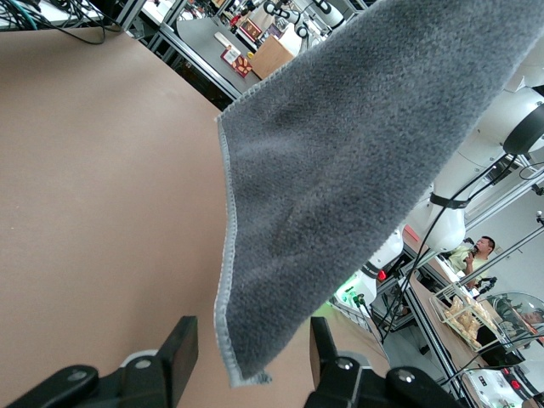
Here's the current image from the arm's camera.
Q: What's the distance to the point at (x=399, y=117) from the camera position? A rough figure will do.
A: The depth is 145 mm.
Q: Can you see whether the point at (x=232, y=267) or the point at (x=429, y=243) is farther from the camera?
A: Probably the point at (x=429, y=243).
Q: which is nearer, the point at (x=181, y=165) or the point at (x=144, y=371)
A: Going with the point at (x=144, y=371).
Q: what's the real distance the point at (x=181, y=165) to the point at (x=399, y=117)
A rough figure will do.
A: They're about 760 mm apart.
Q: Tell me how far into the scene the point at (x=229, y=320) sits, measured from the camera. A rough figure will do.
A: Roughly 127 mm.
